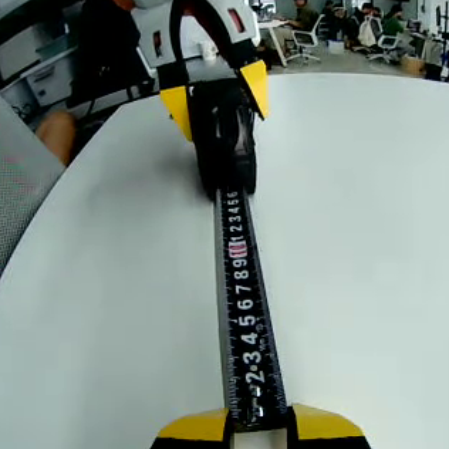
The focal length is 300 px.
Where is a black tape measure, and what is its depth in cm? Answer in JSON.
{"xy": [255, 388], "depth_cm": 11.4}
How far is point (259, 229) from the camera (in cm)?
20.6
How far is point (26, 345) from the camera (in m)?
0.156
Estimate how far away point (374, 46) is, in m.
3.810
